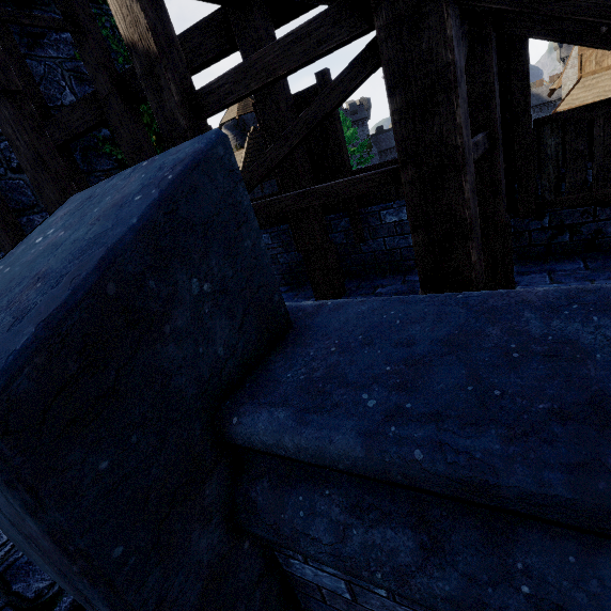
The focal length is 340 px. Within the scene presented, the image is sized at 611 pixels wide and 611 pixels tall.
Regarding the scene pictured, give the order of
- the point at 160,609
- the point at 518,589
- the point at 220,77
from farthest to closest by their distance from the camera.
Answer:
1. the point at 220,77
2. the point at 160,609
3. the point at 518,589

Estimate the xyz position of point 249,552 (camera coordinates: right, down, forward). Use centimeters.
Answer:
(-24, 104, 144)

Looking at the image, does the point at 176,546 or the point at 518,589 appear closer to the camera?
the point at 518,589

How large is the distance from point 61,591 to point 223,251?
8.43m

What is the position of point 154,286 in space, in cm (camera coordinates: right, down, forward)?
(-50, -6, 112)

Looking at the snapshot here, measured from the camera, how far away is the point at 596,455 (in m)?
0.77

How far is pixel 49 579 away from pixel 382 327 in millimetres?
8337

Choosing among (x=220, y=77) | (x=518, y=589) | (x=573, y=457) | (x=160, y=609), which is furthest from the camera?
(x=220, y=77)

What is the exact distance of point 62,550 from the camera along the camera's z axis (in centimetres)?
89

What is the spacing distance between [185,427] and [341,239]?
4282 mm

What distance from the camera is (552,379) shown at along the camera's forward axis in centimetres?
99

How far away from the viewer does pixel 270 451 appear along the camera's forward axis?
119cm

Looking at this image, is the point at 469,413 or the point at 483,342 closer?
the point at 469,413

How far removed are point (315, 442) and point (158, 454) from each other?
0.51m

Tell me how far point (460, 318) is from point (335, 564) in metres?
1.01

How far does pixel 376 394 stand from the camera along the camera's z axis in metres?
1.15

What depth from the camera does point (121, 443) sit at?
100 centimetres

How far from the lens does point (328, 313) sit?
6.01 ft

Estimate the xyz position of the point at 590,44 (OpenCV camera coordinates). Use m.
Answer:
(2.02, -1.86, 2.46)

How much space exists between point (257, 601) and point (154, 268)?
1.47m

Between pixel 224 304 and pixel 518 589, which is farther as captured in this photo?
pixel 224 304

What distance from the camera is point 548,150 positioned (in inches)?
141

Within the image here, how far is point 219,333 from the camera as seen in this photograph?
136 centimetres
